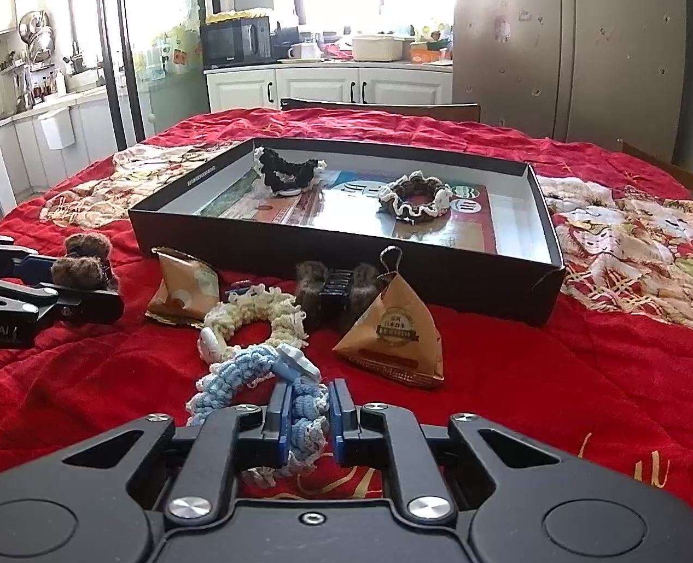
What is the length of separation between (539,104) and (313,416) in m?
1.485

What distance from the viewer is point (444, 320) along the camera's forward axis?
23.9 centimetres

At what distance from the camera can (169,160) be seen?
0.540 meters

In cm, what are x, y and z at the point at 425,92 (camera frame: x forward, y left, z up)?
(169.9, -37.4, 86.2)

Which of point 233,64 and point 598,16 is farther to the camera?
point 233,64

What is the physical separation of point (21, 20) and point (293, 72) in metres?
3.016

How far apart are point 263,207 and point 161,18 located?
7.063 ft

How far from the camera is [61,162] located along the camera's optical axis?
2.520m

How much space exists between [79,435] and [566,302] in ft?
1.001

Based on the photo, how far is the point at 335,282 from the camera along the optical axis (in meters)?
0.235

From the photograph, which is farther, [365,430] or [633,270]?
[633,270]

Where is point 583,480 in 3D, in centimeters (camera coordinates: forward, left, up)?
(5.8, -4.3, -3.5)

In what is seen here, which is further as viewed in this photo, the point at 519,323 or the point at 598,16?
the point at 598,16

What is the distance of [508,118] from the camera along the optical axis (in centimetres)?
131.8

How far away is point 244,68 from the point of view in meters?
1.882

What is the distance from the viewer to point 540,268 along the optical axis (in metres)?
0.216

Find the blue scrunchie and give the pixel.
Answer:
(260, 373)

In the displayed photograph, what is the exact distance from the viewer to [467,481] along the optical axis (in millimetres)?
72

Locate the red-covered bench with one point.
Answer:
[560, 383]
